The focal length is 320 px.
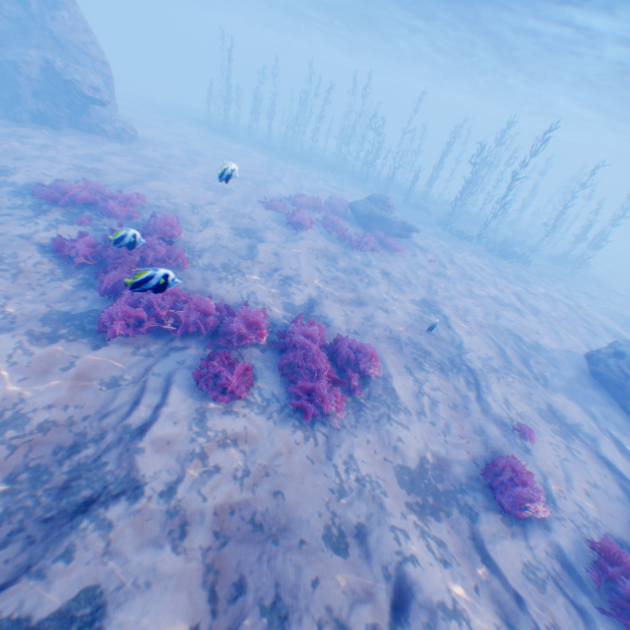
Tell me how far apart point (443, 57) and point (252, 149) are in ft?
75.6

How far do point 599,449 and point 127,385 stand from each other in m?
11.0

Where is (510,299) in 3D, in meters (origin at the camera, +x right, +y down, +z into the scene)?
(9.54, -0.74, 15.38)

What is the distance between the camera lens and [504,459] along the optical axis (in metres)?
6.42

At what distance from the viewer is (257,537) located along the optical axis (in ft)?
13.4

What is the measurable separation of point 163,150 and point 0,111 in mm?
7472

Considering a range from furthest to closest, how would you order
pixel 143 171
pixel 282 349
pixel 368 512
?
1. pixel 143 171
2. pixel 282 349
3. pixel 368 512

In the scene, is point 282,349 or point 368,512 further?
point 282,349

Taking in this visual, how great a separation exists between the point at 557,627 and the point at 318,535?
3.37m

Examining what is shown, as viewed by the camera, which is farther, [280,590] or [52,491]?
[52,491]

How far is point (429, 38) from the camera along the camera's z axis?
28969 mm

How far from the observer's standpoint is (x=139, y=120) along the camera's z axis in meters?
25.1

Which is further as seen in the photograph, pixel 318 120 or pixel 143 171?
pixel 318 120

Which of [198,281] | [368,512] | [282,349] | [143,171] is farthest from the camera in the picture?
[143,171]

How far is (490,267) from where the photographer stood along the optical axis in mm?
19266

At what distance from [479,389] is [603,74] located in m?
29.9

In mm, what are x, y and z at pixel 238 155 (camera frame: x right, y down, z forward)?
(-6111, -12814, 25234)

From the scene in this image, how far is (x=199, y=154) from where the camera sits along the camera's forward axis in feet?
71.0

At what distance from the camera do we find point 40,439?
4.51 metres

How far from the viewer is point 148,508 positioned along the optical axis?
4.12 m

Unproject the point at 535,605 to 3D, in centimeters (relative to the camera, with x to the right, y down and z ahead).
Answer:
(304, 402, 436)

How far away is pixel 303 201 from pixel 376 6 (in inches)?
836

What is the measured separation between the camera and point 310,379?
6.64 metres
